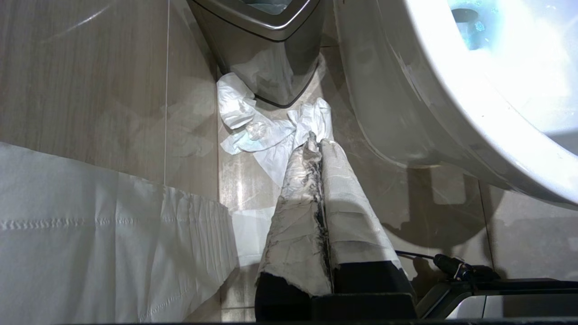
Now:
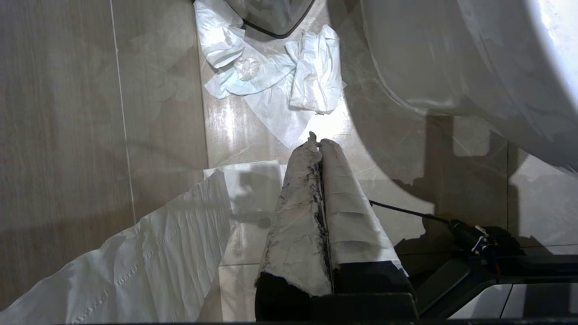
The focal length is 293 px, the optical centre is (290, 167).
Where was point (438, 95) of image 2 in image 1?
[411, 147]
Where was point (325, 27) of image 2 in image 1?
[319, 99]
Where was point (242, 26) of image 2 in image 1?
[253, 98]
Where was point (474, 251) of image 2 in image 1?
[456, 277]
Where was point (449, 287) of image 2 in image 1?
[434, 305]
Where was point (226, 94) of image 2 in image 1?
[238, 150]
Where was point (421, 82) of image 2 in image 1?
[397, 137]
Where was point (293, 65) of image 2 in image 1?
[294, 127]
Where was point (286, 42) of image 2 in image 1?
[288, 111]
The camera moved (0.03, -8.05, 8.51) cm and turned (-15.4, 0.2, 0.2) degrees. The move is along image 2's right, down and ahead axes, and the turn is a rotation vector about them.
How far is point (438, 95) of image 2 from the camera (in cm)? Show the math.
Match in image 1: (411, 147)
Lens distortion: small
With the camera's turn undone = (411, 147) rotated by (15.4, -0.2, -0.2) degrees = (416, 64)
Disparity in y = 64 - 95 = -31 px
Pixels from centre = 64 - 167 = -103 px
Depth = (focal length · move down - pixels from centre · move ahead) / disparity = (293 · (-8.05) - (-103) · 8.51) / (-31) = (-2358.65 - (-876.53)) / (-31) = -1482.12 / (-31) = 47.8 cm
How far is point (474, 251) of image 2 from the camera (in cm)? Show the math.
Match in image 1: (456, 277)
Lens distortion: small
With the camera's turn undone = (456, 277) rotated by (15.4, -0.2, -0.2) degrees = (445, 193)
Disparity in y = 193 - 251 = -58 px
Pixels from centre = 193 - 167 = 26 px
Depth = (focal length · move down - pixels from centre · move ahead) / disparity = (293 · (-8.05) - 26 · 8.51) / (-58) = (-2358.65 - 221.26) / (-58) = -2579.91 / (-58) = 44.5 cm
